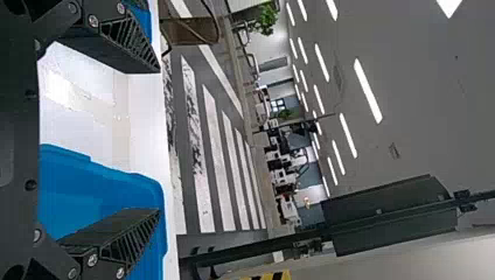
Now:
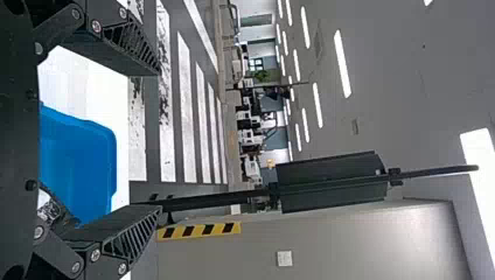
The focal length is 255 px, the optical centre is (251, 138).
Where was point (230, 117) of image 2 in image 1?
[260, 159]
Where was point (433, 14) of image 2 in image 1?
[457, 23]
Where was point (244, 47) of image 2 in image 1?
[265, 90]
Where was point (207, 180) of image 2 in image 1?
[245, 226]
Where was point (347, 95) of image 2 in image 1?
[378, 120]
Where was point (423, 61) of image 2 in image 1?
[458, 72]
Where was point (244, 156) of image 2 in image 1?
[279, 198]
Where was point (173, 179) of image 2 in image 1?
[212, 229]
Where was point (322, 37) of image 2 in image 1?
[342, 70]
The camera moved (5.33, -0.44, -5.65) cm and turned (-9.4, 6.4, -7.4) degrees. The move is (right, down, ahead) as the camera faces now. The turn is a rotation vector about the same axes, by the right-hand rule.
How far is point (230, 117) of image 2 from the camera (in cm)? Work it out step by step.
Same point in image 1: (260, 159)
Lens distortion: small
Corrected for the turn = (260, 159) rotated by (9.4, -6.4, 7.4) degrees = (231, 116)
Shift in x = 231 − 230 = 1 px, too small to triangulate
Depth ≈ 772.0 cm
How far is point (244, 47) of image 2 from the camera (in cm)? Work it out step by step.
Same point in image 1: (265, 90)
Lens distortion: small
Corrected for the turn = (265, 90) rotated by (9.4, -6.4, 7.4) degrees = (246, 46)
Shift in x = 246 − 244 = 2 px, too small to triangulate
Depth ≈ 766.5 cm
